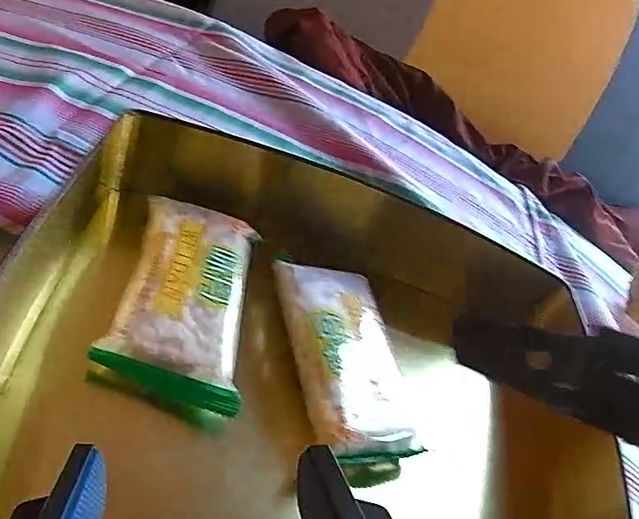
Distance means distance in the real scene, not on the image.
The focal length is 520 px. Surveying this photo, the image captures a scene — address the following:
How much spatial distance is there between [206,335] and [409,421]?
9.4 cm

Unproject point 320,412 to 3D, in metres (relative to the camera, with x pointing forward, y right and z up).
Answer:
(0.197, 0.002, -0.060)

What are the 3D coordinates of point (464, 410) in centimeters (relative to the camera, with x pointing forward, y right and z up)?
(25.7, 8.0, -7.7)

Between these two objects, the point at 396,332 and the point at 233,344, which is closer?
the point at 233,344

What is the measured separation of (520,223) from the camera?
1.429 feet

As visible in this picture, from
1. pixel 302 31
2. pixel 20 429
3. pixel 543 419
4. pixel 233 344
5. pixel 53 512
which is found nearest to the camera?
pixel 53 512

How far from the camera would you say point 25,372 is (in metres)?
0.17

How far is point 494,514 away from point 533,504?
0.099 feet

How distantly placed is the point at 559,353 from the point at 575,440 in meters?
0.19

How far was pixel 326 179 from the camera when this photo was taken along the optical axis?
0.26 meters

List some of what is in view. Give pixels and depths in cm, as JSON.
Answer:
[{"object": "dark red cloth", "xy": [380, 71], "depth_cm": 57.3}]

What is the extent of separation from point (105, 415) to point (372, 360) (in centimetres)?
11.4

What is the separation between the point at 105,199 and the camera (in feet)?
0.80

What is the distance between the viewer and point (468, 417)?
255 mm

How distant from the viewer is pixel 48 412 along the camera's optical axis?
0.537ft

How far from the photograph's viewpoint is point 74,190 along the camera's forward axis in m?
0.19

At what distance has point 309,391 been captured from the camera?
0.21 meters

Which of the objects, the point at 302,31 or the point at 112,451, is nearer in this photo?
the point at 112,451
